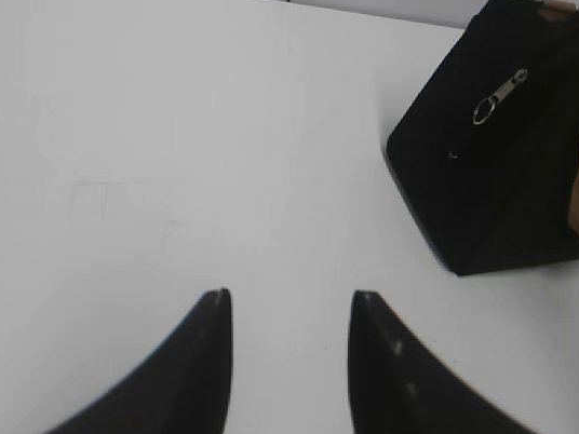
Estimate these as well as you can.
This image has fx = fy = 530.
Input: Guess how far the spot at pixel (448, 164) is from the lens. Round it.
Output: approx. 43 centimetres
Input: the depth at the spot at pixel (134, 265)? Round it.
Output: approx. 40 centimetres
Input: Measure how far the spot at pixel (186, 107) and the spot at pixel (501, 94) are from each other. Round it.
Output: approx. 30 centimetres
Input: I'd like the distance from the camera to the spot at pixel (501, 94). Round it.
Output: approx. 36 centimetres
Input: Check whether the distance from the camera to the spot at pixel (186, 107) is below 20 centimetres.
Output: no
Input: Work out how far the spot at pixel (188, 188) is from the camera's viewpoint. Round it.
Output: approx. 46 centimetres
